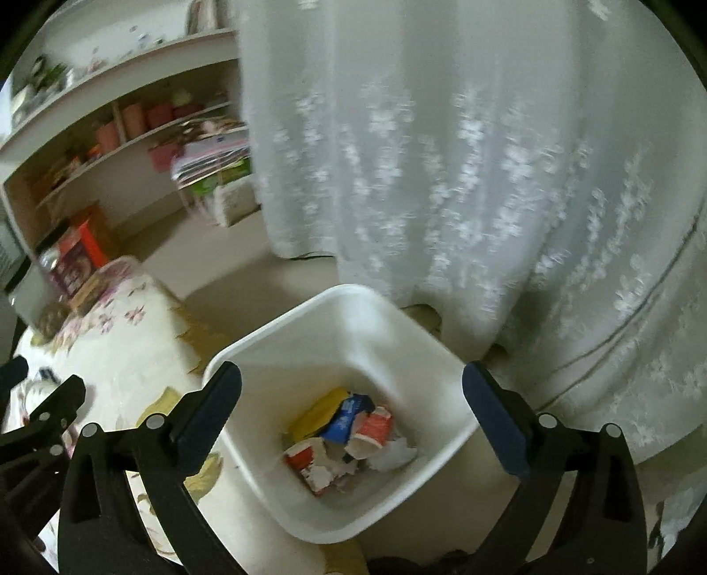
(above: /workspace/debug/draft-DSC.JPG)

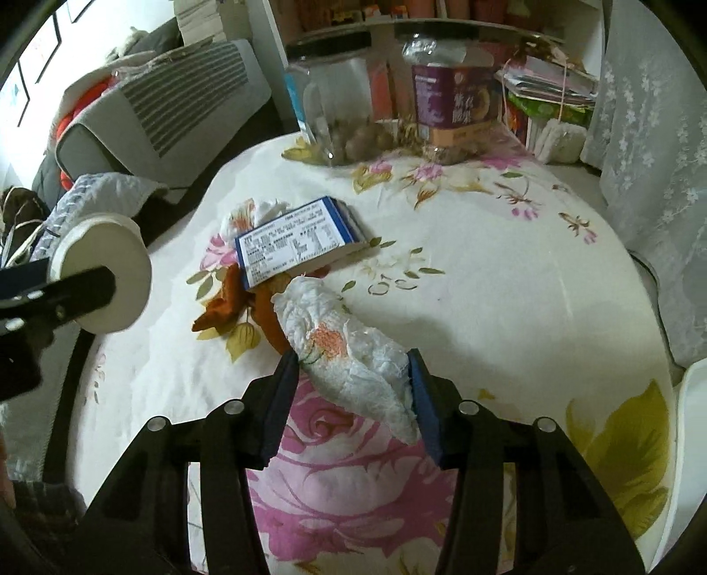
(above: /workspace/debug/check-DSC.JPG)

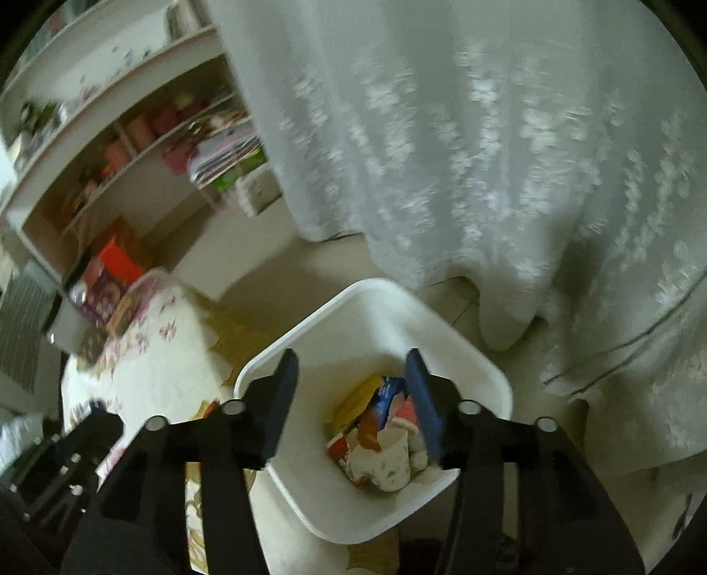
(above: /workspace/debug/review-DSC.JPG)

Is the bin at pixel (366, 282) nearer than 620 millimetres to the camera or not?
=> Yes
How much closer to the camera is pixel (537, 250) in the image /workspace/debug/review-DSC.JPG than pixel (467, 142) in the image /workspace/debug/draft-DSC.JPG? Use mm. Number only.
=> 88
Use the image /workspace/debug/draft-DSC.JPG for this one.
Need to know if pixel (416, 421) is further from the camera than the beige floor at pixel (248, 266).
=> No
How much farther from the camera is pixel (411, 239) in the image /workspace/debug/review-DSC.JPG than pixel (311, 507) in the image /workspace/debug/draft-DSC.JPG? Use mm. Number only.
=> 178
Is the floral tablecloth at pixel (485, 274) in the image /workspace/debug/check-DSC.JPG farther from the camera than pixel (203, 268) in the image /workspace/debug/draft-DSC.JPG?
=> No
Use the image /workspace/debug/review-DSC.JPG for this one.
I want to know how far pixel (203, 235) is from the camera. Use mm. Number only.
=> 1021
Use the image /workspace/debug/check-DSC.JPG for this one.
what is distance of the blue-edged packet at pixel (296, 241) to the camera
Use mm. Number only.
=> 209
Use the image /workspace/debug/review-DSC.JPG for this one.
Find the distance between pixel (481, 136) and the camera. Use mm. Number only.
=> 298
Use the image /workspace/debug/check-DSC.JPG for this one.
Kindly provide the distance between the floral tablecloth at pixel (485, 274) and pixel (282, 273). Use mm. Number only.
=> 150
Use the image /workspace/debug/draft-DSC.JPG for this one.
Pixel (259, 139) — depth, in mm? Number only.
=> 513
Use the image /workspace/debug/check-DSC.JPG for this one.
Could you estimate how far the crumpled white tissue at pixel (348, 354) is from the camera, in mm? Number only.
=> 104
